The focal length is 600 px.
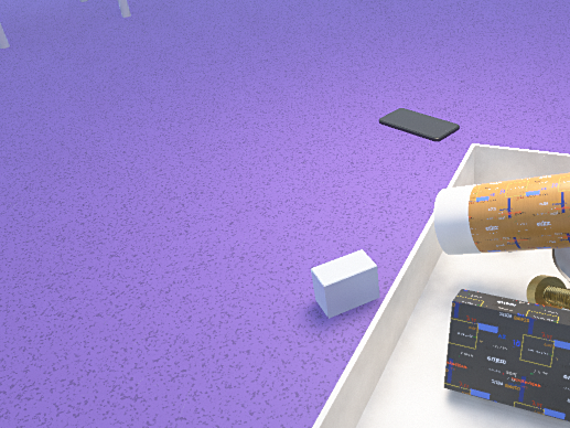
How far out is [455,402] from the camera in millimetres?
556

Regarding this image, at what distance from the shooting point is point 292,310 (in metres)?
0.708

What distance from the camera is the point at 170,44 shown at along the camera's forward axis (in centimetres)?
170.8

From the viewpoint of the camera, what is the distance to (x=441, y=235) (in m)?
0.631

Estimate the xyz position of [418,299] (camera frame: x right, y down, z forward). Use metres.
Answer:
(0.155, 0.099, 0.681)

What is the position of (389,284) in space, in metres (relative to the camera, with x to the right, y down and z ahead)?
(0.128, 0.085, 0.719)

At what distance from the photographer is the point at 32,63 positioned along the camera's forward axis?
1.710 m

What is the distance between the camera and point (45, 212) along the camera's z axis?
3.269ft

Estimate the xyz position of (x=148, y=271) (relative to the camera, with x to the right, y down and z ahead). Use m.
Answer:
(-0.177, 0.076, 0.819)

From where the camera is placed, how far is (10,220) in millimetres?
992

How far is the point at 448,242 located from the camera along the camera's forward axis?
630 mm

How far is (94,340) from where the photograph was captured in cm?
72.3
